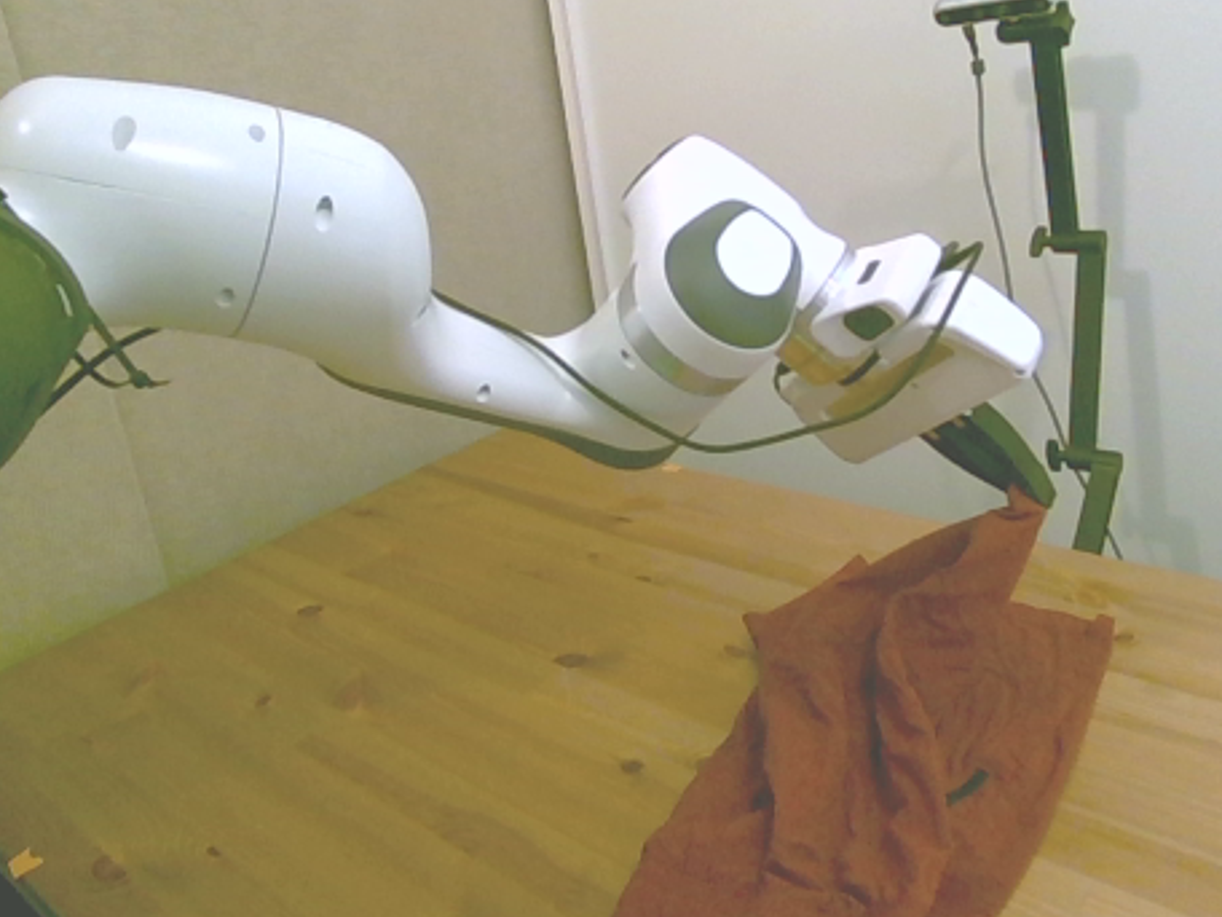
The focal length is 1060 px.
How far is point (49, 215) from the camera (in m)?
0.41
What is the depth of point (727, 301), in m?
0.57
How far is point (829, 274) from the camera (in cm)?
65.4
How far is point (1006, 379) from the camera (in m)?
0.63
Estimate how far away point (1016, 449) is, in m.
0.70
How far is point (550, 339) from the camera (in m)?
0.66
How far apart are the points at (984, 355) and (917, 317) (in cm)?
4.6
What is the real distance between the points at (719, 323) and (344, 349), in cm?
19.4
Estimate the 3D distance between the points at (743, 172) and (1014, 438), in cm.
25.2
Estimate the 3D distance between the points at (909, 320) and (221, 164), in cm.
38.0
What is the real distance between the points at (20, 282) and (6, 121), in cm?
8.0
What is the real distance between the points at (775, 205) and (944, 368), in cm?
14.5
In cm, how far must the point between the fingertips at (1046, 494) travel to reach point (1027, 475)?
3.0
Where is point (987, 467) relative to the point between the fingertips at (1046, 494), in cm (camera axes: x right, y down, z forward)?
-4.1, -1.9, -0.5
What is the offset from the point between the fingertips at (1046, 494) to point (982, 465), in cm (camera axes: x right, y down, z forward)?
-4.5, -2.0, -0.4
